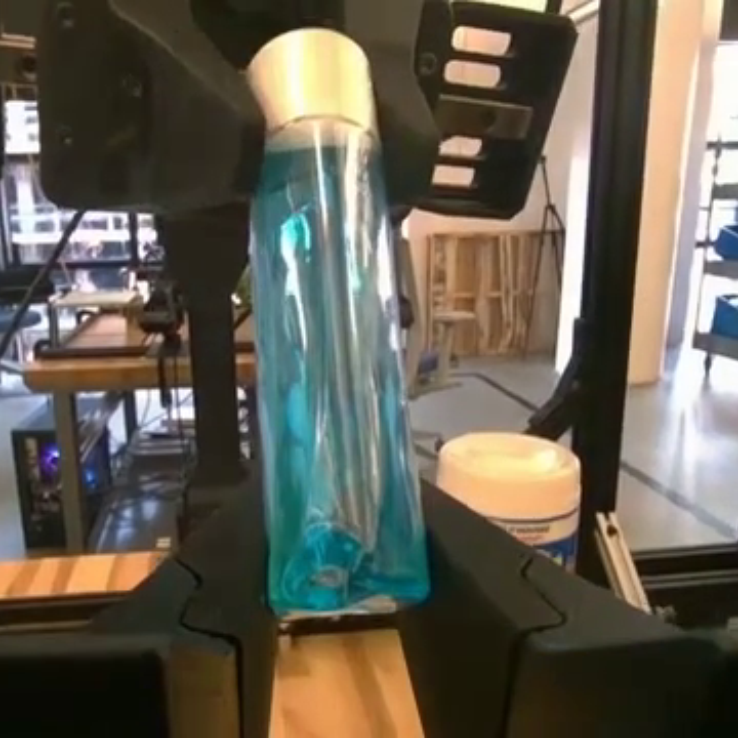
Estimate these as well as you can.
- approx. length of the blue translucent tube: 66 millimeters
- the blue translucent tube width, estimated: 18 millimeters
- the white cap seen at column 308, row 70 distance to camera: 99 millimeters
